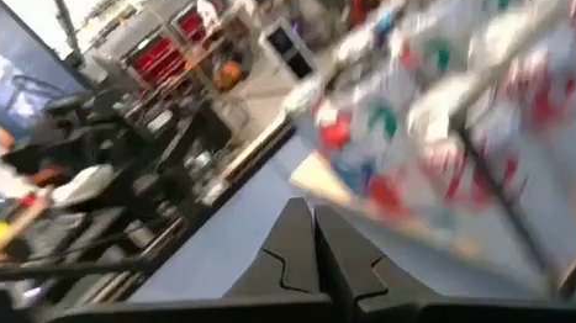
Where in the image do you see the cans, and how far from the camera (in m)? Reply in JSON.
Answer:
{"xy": [429, 115], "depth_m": 0.239}

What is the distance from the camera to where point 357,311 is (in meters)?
0.07

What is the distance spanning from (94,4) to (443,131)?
453.6 centimetres

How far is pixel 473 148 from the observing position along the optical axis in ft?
0.68

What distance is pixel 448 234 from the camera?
0.975ft

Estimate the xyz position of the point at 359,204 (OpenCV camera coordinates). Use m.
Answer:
(0.076, 0.045, 0.431)

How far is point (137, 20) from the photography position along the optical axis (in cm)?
408.3

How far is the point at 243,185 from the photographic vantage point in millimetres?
860

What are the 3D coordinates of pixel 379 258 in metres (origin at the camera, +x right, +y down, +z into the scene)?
(0.017, 0.018, 0.075)

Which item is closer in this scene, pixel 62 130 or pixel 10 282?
pixel 62 130

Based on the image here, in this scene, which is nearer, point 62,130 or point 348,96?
point 348,96

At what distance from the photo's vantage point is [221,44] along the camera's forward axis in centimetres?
430.1

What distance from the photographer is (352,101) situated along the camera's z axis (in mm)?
262

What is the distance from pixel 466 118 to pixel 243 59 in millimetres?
4364

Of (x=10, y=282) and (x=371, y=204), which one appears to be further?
(x=10, y=282)

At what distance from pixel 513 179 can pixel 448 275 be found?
17.0 cm

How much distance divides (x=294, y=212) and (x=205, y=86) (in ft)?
14.31

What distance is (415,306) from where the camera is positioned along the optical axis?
0.05 metres
